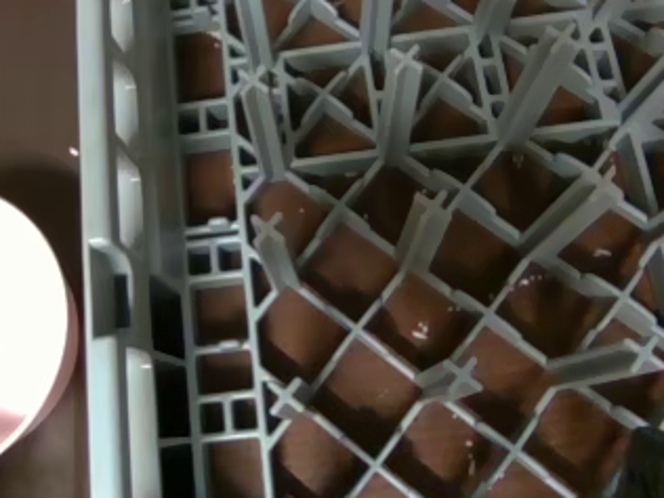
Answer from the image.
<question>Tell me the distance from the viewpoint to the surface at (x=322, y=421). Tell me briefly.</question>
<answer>I'd estimate 28.1 cm.</answer>
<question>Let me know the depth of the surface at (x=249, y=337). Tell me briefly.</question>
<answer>29.1 cm from the camera.</answer>
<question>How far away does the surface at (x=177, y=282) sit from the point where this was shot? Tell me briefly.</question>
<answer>It's about 27.7 cm away.</answer>
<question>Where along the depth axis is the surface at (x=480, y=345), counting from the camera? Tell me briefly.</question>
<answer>Depth: 29.4 cm.</answer>
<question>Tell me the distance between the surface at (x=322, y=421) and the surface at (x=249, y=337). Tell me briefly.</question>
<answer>4.7 cm or so.</answer>
